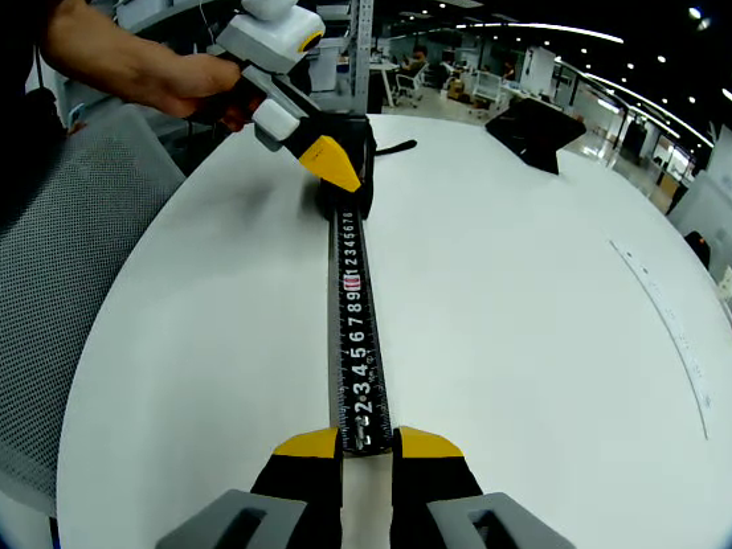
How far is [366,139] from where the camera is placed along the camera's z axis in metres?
0.220

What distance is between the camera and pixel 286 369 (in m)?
0.151

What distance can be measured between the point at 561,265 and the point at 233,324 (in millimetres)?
292

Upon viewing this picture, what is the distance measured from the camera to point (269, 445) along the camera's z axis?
119mm

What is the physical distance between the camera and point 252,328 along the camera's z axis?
6.63 inches

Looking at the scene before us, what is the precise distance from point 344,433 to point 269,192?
263 mm

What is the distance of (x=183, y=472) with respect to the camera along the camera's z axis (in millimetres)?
99

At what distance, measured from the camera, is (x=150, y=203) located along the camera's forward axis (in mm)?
282

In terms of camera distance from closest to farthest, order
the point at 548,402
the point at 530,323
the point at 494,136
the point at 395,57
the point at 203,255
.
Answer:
1. the point at 548,402
2. the point at 530,323
3. the point at 203,255
4. the point at 494,136
5. the point at 395,57

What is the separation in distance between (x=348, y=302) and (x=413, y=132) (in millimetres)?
415

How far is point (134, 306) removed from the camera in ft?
0.567

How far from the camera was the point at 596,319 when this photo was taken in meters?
0.185

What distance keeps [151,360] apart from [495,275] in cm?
26.8

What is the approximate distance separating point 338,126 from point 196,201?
19.2cm

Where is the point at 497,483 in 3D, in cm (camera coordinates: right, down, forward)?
(7.0, 11.1, 10.6)

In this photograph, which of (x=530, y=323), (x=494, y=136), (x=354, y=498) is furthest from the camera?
(x=494, y=136)

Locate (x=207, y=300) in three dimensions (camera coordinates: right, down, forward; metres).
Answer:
(-0.117, 0.018, 0.182)

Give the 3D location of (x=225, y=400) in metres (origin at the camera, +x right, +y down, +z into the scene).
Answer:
(-0.081, 0.071, 0.134)

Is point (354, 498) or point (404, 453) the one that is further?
point (354, 498)

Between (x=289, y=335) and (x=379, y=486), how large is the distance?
0.103 m

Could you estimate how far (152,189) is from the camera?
287 millimetres

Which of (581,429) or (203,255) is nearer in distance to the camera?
(581,429)
